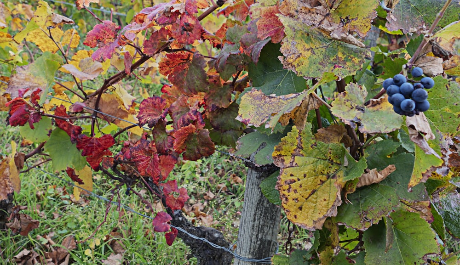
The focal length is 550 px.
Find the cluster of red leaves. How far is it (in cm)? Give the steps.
Pixel: (25, 109)
Edge pixels: (14, 126), (37, 88)
Span in pixels = sqrt((37 - 14)**2 + (126 - 88)**2) = 44 px
True span ~ 7.9 cm
Depth = focal length * true span / span in pixels = 550 * 7.9 / 44 = 98.8 cm
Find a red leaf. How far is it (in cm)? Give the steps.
Pixel: (185, 72)
Edge pixels: (163, 57), (207, 89)
Span in pixels = sqrt((207 - 163)**2 + (89 - 57)**2) = 54 px
True span ~ 9.0 cm
Depth = focal length * true span / span in pixels = 550 * 9.0 / 54 = 91.7 cm
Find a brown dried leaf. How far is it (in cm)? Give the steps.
Pixel: (421, 132)
Edge pixels: (412, 116), (438, 158)
Span in pixels = sqrt((438 - 412)**2 + (158 - 116)**2) = 49 px
True span ~ 5.3 cm
Depth = focal length * true span / span in pixels = 550 * 5.3 / 49 = 59.5 cm
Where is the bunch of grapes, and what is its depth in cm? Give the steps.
Pixel: (408, 93)
Edge pixels: (388, 95), (432, 87)
Span in pixels = sqrt((432 - 388)**2 + (95 - 87)**2) = 45 px
True span ~ 4.9 cm
Depth = focal length * true span / span in pixels = 550 * 4.9 / 45 = 59.9 cm
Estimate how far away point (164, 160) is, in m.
0.949
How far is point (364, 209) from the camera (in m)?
0.722
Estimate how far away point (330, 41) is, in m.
0.711
